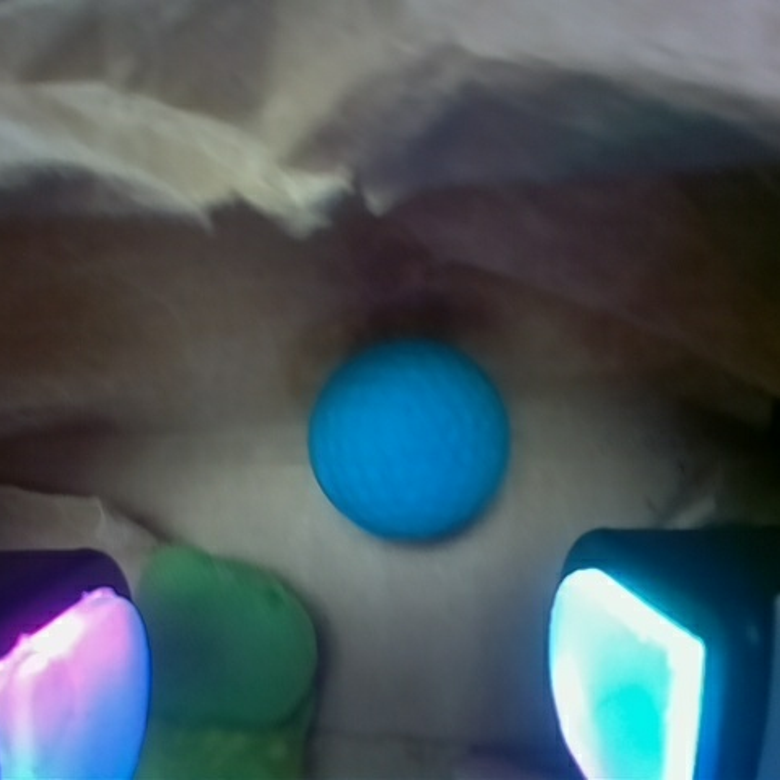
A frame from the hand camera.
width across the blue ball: 1.5 in
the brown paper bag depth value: 2.0 in
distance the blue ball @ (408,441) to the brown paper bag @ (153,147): 2.5 in
